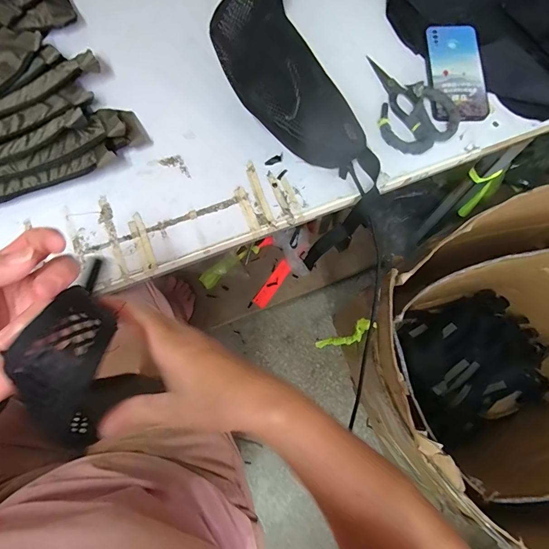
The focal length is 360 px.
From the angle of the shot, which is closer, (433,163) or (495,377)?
(433,163)

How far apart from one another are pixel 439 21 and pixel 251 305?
738mm

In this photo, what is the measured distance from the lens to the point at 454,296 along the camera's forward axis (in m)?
1.116

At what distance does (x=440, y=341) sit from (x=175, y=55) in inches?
38.94

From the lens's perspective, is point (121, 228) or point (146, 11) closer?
point (121, 228)

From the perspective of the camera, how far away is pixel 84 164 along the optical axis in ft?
1.569

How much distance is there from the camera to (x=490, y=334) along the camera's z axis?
1.033 m

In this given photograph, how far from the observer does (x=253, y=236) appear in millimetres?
483

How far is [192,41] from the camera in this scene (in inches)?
22.50

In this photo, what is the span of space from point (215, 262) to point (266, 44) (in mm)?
620

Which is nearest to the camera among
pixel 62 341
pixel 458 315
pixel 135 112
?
pixel 62 341

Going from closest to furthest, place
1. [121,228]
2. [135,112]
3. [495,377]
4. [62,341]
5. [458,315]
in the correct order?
[62,341]
[121,228]
[135,112]
[495,377]
[458,315]

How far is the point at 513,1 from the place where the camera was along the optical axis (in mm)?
549

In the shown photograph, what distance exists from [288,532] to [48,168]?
3.554 feet

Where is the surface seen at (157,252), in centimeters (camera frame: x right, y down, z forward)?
(-15.2, -2.9, 46.9)

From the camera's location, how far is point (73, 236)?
47.4 centimetres

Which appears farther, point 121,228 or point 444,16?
point 444,16

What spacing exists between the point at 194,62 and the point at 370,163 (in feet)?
1.055

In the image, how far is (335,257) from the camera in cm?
101.1

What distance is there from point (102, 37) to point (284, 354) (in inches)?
36.00

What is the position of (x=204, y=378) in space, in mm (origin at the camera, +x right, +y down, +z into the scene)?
(-53, 78, 272)

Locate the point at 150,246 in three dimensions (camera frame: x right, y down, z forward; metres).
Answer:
(-0.163, -0.037, 0.473)

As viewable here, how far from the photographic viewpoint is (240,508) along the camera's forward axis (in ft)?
1.440
